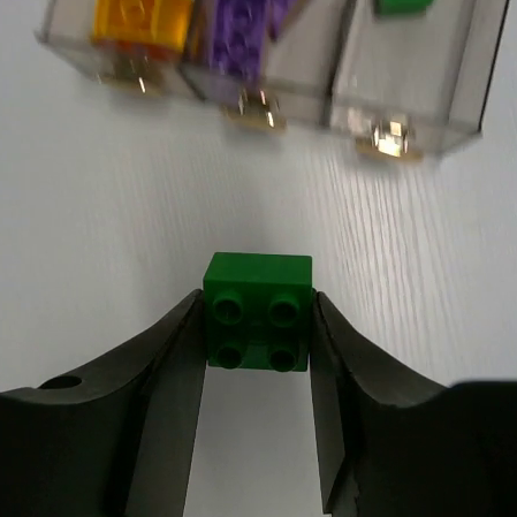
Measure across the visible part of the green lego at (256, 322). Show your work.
Actual size ≈ 3.6 cm
Endpoints: (254, 369), (260, 255)
Size in pixels = √((260 - 254)² + (369 - 255)²) = 114 px
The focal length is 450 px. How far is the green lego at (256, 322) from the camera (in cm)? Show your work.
Depth = focal length · actual size / size in pixels = 450 · 3.6 / 114 = 14.2 cm
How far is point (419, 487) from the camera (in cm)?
4.6
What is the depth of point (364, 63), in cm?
28.7
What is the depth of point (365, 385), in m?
0.074
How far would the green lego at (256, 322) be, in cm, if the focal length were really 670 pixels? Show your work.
Depth = focal length · actual size / size in pixels = 670 · 3.6 / 114 = 21.2 cm
